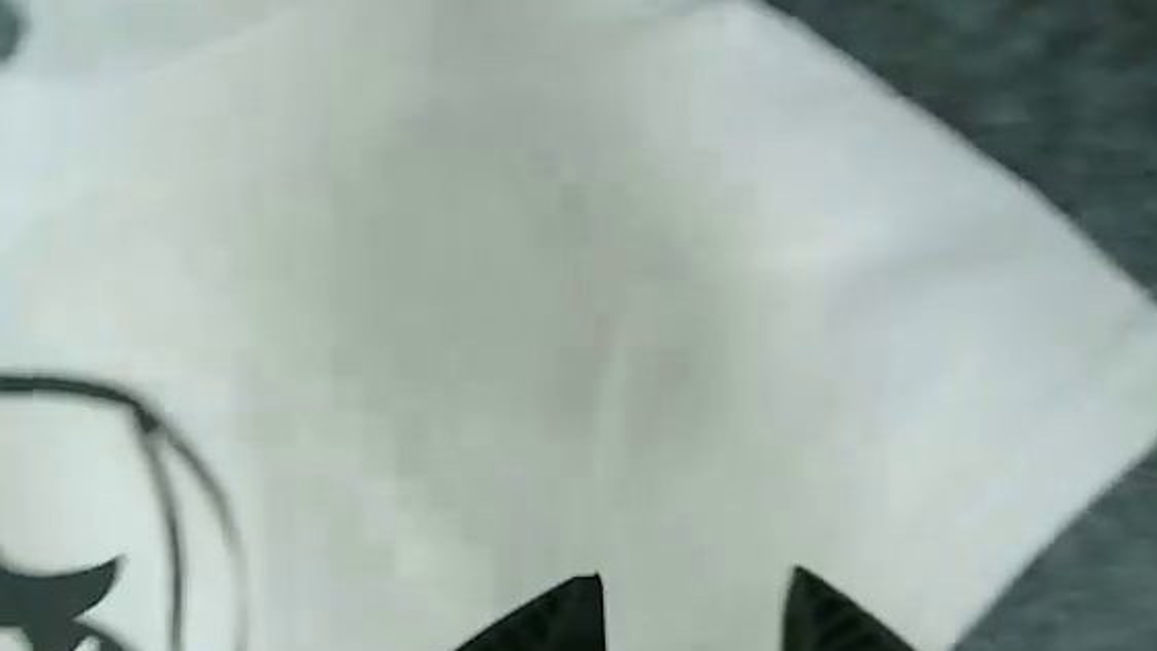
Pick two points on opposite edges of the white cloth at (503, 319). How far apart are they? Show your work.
Physical size ≈ 17.5 cm
Endpoints: (182, 639), (799, 27)
Apparent size = √((799 − 182)² + (639 − 27)²) = 869 px
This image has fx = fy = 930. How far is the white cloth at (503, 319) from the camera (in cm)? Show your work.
Distance from the camera = focal length × physical size ÷ apparent size = 930 × 17.5 ÷ 869 = 18.7 cm
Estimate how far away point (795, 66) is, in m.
0.164
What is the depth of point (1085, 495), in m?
0.166
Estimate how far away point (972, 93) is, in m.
0.160
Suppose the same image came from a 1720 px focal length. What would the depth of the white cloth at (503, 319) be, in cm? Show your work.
Distance from the camera = focal length × physical size ÷ apparent size = 1720 × 17.5 ÷ 869 = 34.6 cm
